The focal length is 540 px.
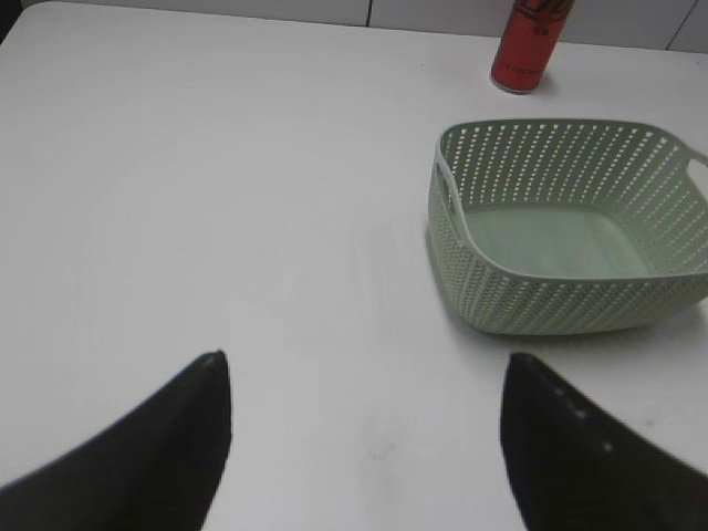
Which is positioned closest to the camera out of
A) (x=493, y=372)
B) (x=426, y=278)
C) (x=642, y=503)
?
(x=642, y=503)

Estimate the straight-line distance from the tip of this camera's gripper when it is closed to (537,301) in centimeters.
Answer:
25.0

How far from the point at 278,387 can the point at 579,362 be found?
21.6cm

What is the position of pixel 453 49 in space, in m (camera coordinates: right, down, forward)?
(0.116, -0.244, 0.662)

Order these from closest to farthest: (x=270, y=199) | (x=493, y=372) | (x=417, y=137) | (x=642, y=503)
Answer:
1. (x=642, y=503)
2. (x=493, y=372)
3. (x=270, y=199)
4. (x=417, y=137)

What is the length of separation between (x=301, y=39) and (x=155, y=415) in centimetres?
62.3

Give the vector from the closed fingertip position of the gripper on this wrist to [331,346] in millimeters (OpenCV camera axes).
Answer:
(-21, 36, 266)

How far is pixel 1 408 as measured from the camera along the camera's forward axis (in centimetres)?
33.7

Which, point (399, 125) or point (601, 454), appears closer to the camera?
point (601, 454)

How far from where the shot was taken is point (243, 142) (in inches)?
20.45

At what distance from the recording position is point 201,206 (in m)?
0.461

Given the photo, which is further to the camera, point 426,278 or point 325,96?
point 325,96

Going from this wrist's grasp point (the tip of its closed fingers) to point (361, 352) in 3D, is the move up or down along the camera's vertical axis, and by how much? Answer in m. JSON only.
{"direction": "down", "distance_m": 0.040}

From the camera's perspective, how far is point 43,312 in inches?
15.07

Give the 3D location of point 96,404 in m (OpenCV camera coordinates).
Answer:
(-0.164, 0.097, 0.345)

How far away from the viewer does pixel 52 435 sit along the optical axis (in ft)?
1.083

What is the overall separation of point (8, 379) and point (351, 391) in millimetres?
219

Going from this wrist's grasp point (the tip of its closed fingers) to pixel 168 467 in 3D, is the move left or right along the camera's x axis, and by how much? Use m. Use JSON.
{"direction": "left", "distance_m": 0.031}

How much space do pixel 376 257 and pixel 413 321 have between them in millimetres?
65

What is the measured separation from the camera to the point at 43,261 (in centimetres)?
41.1

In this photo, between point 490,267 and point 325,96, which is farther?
point 325,96

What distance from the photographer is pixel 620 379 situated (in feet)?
1.281

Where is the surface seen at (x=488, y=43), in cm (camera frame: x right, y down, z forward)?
(16.2, -25.6, 67.7)

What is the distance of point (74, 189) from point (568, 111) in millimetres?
499

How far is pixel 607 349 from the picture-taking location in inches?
15.98

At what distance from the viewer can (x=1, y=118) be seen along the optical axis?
0.510 metres

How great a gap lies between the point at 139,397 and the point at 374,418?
0.497 ft
